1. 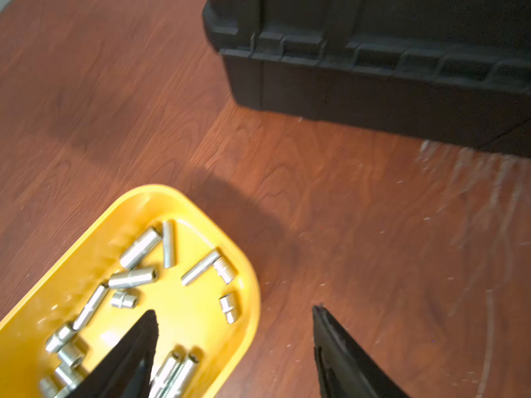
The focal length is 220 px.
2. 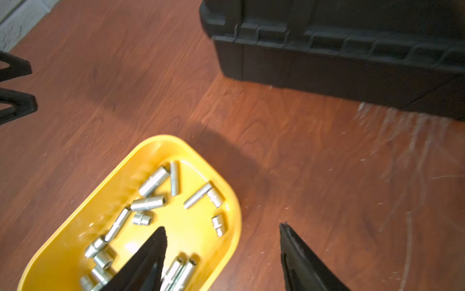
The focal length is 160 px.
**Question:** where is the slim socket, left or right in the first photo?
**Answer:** Left

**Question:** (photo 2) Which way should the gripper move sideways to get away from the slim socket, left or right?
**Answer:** Right

